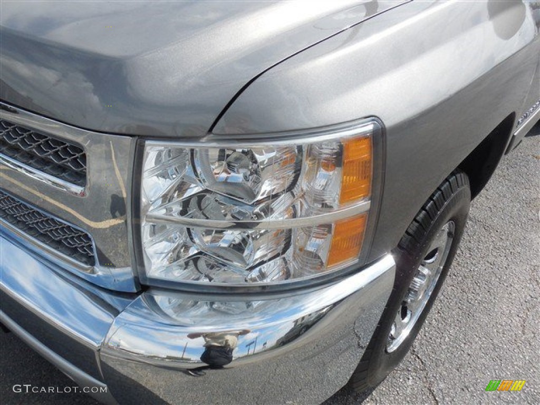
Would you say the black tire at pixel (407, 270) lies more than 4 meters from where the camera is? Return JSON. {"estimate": false}
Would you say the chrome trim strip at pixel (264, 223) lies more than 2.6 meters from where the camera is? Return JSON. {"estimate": false}
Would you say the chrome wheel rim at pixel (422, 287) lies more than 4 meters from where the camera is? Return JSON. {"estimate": false}
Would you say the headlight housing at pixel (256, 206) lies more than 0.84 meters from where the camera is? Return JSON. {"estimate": true}
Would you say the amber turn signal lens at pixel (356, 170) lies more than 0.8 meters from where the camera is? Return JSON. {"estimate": true}
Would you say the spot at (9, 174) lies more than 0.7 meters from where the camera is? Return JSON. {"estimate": true}
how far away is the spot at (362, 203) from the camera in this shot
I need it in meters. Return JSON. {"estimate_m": 1.58}
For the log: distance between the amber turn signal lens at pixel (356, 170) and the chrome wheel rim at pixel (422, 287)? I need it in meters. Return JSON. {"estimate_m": 0.76}
